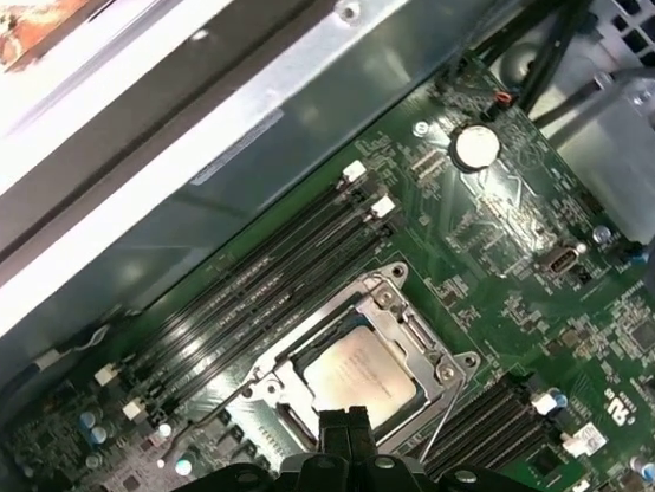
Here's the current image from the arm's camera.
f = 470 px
Compare the depth of pixel [436, 191] and pixel [24, 345]; which is closer to the camera?
1. pixel [24, 345]
2. pixel [436, 191]
1.
Compare the depth of pixel [161, 319] and pixel [8, 325]; which is closer to the camera?
1. pixel [8, 325]
2. pixel [161, 319]
1.
Compare the depth of pixel [149, 233] and pixel [511, 2]; which is closer to the camera?
1. pixel [149, 233]
2. pixel [511, 2]
1.
Guess how far pixel [566, 343] is from the lens.
1. 22.5 centimeters
2. 50.1 centimeters
3. 33.6 centimeters
1.
Estimate the true distance between pixel [149, 233] and pixel [161, 319].
1. 5.1 centimeters
2. 10.9 centimeters
3. 1.1 centimeters
4. 2.4 centimeters
2.
